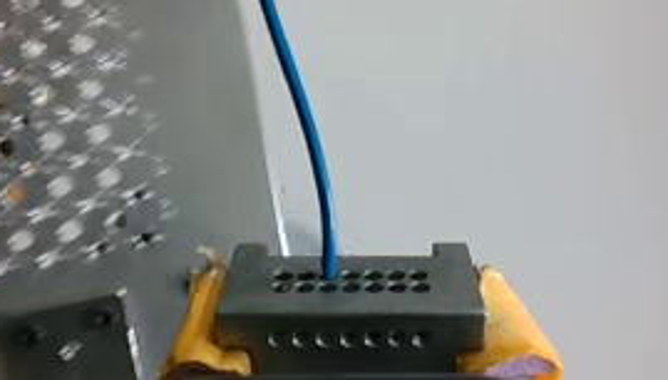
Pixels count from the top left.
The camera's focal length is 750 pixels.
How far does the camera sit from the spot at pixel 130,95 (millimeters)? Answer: 338 millimeters.
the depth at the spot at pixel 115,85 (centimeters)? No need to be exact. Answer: 34 centimeters.
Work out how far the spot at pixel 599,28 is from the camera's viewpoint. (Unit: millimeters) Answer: 431 millimeters.
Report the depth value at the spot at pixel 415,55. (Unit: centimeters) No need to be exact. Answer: 40 centimeters.
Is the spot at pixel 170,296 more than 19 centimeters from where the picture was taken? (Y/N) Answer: Y.
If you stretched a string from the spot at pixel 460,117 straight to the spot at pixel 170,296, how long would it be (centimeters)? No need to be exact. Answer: 18 centimeters.
